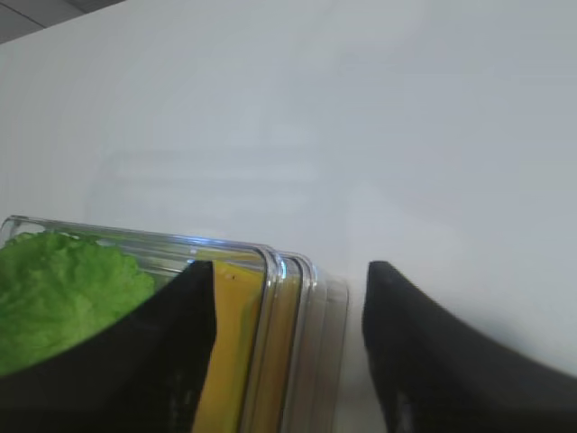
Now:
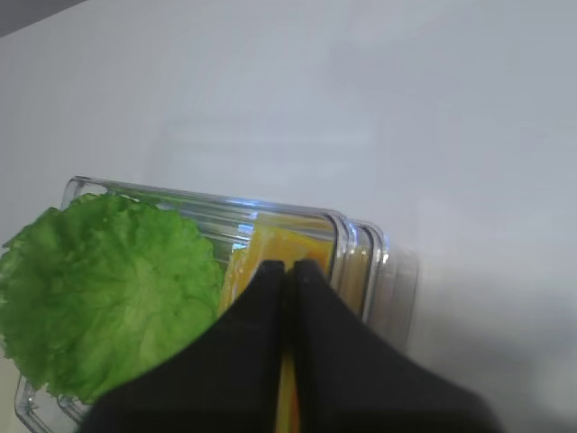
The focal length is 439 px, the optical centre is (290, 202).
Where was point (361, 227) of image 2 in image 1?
[290, 258]
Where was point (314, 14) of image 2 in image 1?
[250, 60]
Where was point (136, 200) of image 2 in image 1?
[75, 237]
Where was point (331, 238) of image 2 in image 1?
[262, 269]
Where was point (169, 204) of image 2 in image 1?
[109, 240]
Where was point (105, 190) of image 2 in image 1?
[42, 229]
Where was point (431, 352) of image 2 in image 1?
[361, 372]
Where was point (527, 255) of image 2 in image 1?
[440, 278]
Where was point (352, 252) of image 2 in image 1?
[281, 281]
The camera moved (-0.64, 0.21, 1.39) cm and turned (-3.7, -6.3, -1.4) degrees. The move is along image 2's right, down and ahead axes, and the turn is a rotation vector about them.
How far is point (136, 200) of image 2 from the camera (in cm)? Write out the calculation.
Same point in image 1: (75, 237)
Lens distortion: small
With the camera's turn undone = (75, 237) rotated by (3.7, 6.3, 1.4) degrees = (132, 203)
Shift in x = 132 − 136 = -4 px, too small to triangulate
Depth ≈ 26.6 cm
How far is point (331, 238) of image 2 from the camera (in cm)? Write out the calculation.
Same point in image 1: (262, 269)
Lens distortion: small
With the camera's turn undone = (262, 269) rotated by (3.7, 6.3, 1.4) degrees = (309, 240)
Shift in x = 309 − 331 = -22 px
Pixels from centre = 309 − 290 = 19 px
Depth = (focal length × move right − pixels from centre × move ahead) / shift = (439 × (-0.64) − 19 × 1.39) / (-22) = (-280.96 − 26.41) / (-22) = -307.37 / (-22) = 14.0 cm
